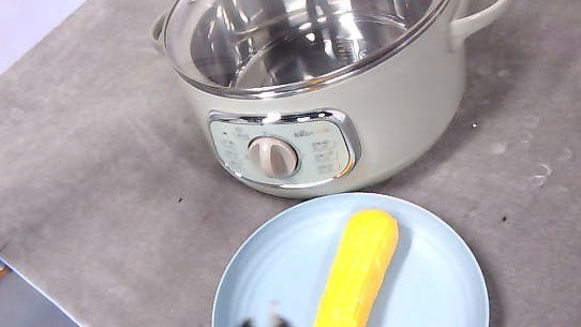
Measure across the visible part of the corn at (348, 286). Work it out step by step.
Real size ≈ 3.6 cm
Opposite edges: (328, 279), (375, 297)
Size in the image = sqrt((375 - 328)^2 + (297 - 279)^2) = 50 px
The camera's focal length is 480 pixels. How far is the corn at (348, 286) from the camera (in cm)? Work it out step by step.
Depth = focal length * real size / size in the image = 480 * 3.6 / 50 = 34.6 cm
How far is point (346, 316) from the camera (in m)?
0.33
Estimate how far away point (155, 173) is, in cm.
53.3
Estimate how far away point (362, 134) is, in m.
0.36
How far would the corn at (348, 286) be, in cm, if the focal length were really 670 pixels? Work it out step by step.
Depth = focal length * real size / size in the image = 670 * 3.6 / 50 = 48.2 cm
